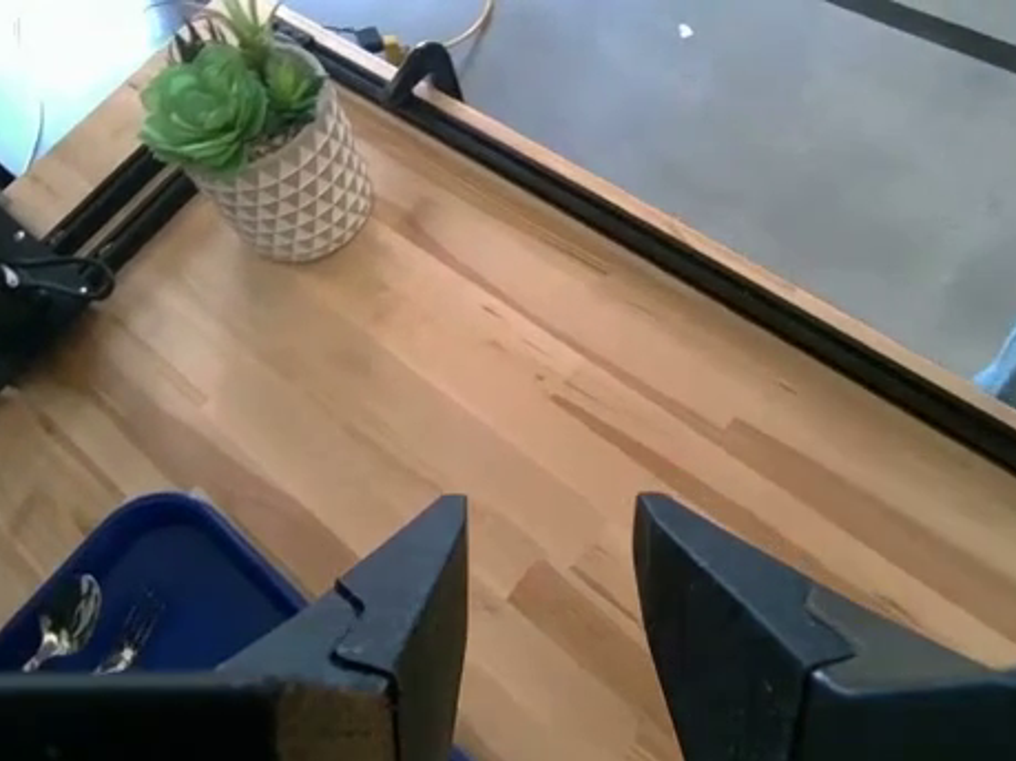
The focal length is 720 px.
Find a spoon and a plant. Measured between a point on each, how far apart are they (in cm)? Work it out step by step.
Spoon: pixel (71, 605), depth ≈ 54.3 cm
Plant: pixel (229, 98), depth ≈ 50.4 cm
Gap in the image plane ≈ 39.3 cm
Depth gap = 54.3 − 50.4 = 3.9 cm
Total distance = √(gap in the image plane² + depth gap²) = √(39.3² + 3.9²) = 39.5 cm
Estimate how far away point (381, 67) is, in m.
0.691
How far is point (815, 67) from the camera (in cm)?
167.2
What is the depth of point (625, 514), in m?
0.508
